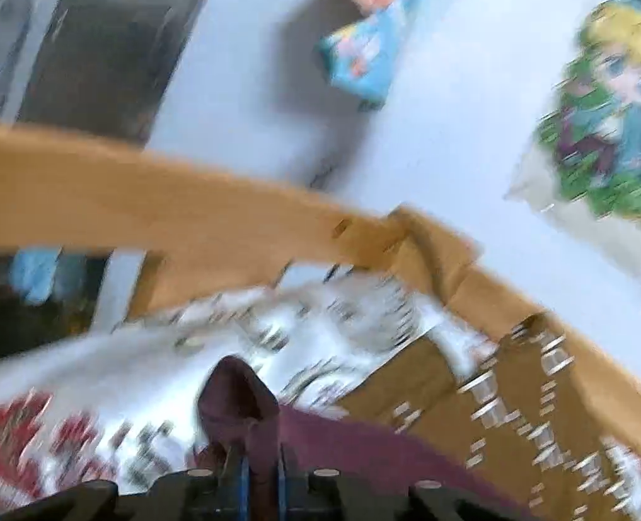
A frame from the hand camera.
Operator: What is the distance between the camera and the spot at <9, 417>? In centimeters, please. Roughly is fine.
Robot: 14 centimeters
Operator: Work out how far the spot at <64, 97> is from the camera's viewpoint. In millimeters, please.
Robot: 1344 millimeters
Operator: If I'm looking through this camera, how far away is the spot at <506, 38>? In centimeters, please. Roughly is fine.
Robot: 63 centimeters
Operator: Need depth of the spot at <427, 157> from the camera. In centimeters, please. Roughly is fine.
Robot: 69 centimeters
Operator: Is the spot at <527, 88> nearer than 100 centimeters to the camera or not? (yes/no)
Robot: Yes
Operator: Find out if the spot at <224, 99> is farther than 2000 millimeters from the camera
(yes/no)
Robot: No
